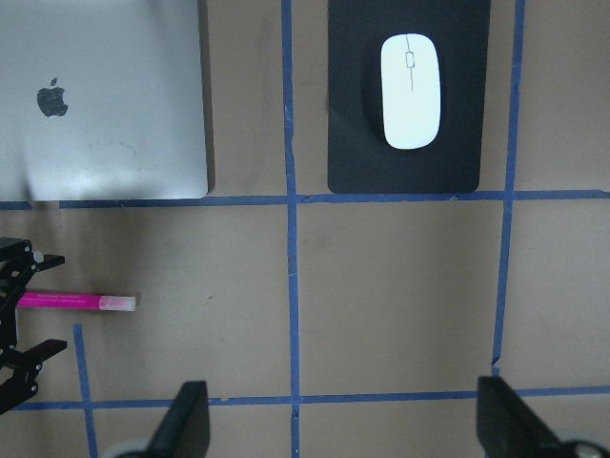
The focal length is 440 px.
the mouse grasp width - 5.7 centimeters
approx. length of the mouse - 11.2 centimeters
